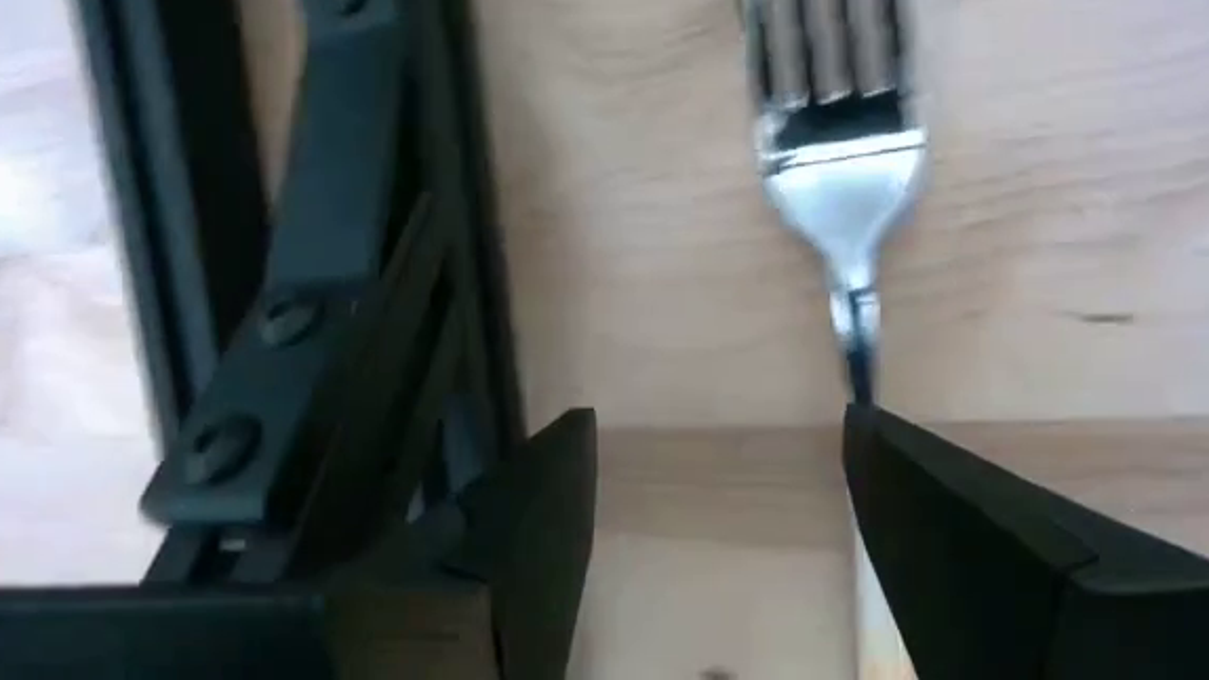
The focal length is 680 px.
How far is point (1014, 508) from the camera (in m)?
0.069
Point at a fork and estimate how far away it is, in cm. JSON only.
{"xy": [835, 133], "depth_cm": 10.5}
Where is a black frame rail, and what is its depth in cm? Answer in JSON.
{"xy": [287, 238], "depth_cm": 8.7}
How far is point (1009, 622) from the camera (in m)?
0.064
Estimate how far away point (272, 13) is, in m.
0.131
